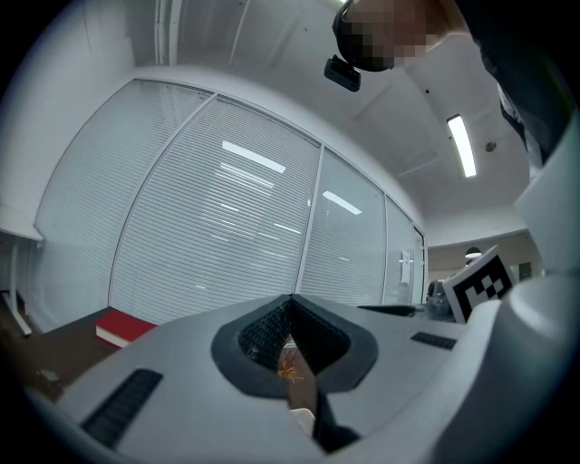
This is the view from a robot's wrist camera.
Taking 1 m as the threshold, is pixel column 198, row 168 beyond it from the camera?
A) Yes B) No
B)
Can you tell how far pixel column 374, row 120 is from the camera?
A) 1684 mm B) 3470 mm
A)
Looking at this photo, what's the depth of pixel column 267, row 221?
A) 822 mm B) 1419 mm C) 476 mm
A)
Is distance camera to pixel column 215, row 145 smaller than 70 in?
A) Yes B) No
A)
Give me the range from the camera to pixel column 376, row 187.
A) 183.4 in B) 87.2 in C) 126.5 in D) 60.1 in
D)
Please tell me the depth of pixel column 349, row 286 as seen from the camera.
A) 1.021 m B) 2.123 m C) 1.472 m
A)
